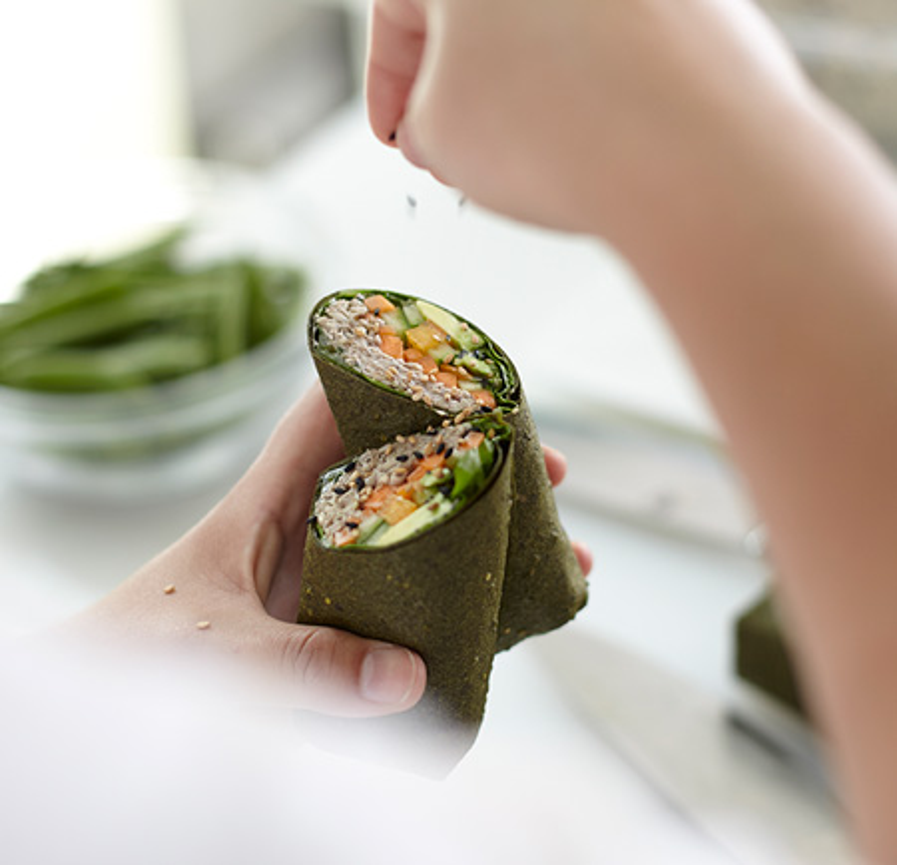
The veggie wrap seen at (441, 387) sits 0.50 m from the camera.
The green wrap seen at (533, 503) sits 0.53 m from the camera.
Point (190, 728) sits 0.46 m from the camera.
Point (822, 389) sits 0.37 m from the camera.
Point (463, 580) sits 0.51 m from the camera.
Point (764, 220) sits 0.38 m from the camera.
